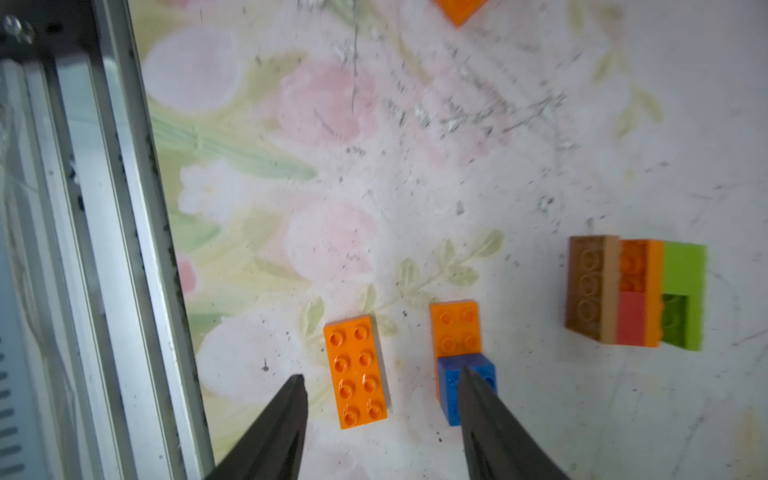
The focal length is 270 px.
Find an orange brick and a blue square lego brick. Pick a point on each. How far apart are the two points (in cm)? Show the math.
Orange brick: at (353, 359), depth ≈ 18.0 cm
Blue square lego brick: at (449, 364), depth ≈ 17.2 cm
Gap in the image plane ≈ 6.2 cm
Depth gap = 18.0 - 17.2 = 0.8 cm
Distance = sqrt(gap in the image plane^2 + depth gap^2) = sqrt(6.2^2 + 0.8^2) = 6.3 cm
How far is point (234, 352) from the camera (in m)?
0.185
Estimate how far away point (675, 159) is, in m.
0.208
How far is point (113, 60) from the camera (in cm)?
18.8
